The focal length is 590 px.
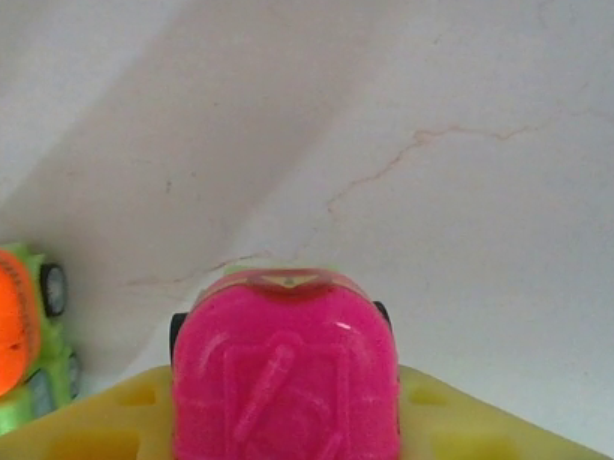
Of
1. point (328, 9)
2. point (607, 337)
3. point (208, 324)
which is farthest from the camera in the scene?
point (607, 337)

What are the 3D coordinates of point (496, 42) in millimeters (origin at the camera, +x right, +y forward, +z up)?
(48, 147, 47)

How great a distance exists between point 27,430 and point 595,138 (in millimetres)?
144

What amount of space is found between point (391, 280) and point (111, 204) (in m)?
0.073

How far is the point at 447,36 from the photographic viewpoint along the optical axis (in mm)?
146

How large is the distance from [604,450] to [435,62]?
11.4 cm

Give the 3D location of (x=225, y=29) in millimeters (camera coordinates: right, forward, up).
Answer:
(-20, 140, 49)

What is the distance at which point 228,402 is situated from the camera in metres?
0.064

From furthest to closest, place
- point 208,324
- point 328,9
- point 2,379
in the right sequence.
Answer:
point 328,9, point 2,379, point 208,324

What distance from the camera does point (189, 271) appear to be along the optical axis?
0.484 feet

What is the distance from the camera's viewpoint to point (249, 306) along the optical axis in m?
0.066

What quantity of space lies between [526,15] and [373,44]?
4.0cm

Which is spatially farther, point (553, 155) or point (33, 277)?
point (553, 155)

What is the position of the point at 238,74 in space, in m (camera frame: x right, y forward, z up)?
(-0.017, 0.142, 0.038)

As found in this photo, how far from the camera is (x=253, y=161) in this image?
14.5 cm

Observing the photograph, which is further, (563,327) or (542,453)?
(563,327)

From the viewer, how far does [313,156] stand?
147 millimetres

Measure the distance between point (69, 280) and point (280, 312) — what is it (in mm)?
98

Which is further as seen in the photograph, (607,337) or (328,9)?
(607,337)

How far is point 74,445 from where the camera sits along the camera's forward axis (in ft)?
0.233

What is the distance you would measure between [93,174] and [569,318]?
0.421 ft

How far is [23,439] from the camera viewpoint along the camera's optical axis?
0.225ft

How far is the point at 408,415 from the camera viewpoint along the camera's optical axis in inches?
3.03
